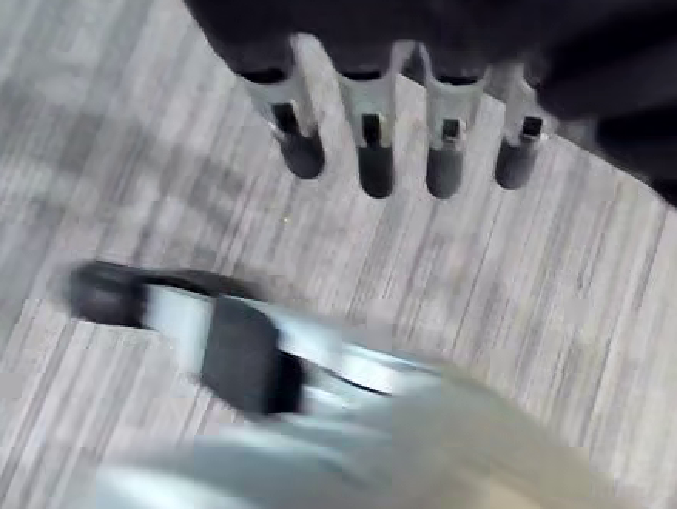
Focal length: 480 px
In this photo, of the spot at column 318, row 0 and the spot at column 457, row 343, the more distant one is the spot at column 457, row 343.
Between the spot at column 287, row 82 and the spot at column 11, row 117, the nearer to the camera turns out to be the spot at column 287, row 82.
The depth of the spot at column 531, row 144 exceeds that of the spot at column 279, row 428 by 3.8 centimeters.
The range from the camera to the spot at column 40, row 412 is 57.6 centimeters.
